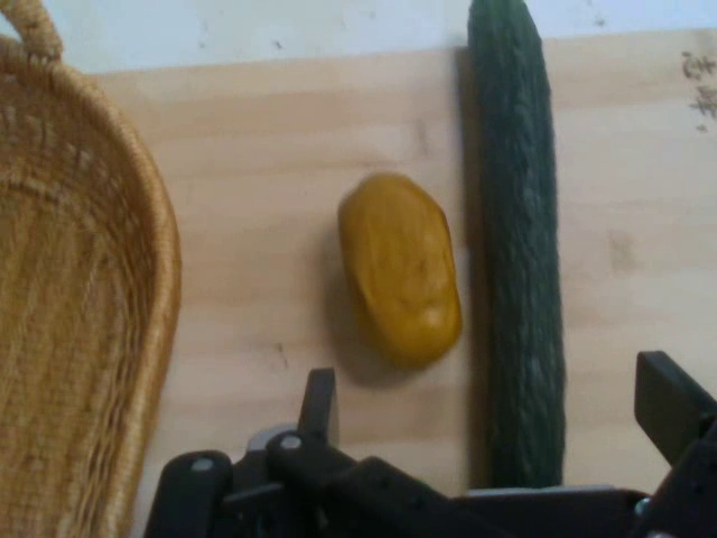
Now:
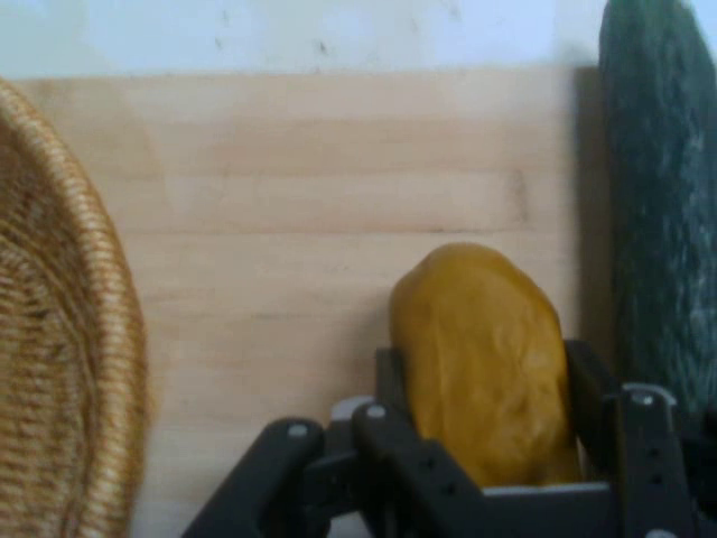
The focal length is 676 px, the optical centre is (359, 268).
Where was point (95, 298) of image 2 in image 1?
[149, 196]
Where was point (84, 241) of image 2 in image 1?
[138, 163]
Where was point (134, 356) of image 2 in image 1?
[176, 229]
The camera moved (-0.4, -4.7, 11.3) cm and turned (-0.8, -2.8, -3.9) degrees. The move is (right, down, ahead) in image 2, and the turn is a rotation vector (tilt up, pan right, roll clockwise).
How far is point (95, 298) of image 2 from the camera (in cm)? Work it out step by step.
Match in image 1: (149, 196)
Lens distortion: small
Corrected for the turn = (149, 196) rotated by (0.8, 2.8, 3.9) degrees = (190, 175)
Shift in y = 175 - 298 = -123 px
Pixels from centre = 175 - 268 = -93 px
Depth = (focal length * move down - pixels from centre * move ahead) / shift = (676 * (-4.7) - (-93) * 11.3) / (-123) = (-3177.2 - (-1050.9)) / (-123) = -2126.3 / (-123) = 17.3 cm
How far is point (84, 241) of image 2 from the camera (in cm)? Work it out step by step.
Match in image 1: (138, 163)
Lens distortion: small
Corrected for the turn = (138, 163) rotated by (0.8, 2.8, 3.9) degrees = (181, 141)
Shift in y = 141 - 241 = -100 px
Pixels from centre = 141 - 268 = -127 px
Depth = (focal length * move down - pixels from centre * move ahead) / shift = (676 * (-4.7) - (-127) * 11.3) / (-100) = (-3177.2 - (-1435.1)) / (-100) = -1742.1 / (-100) = 17.4 cm
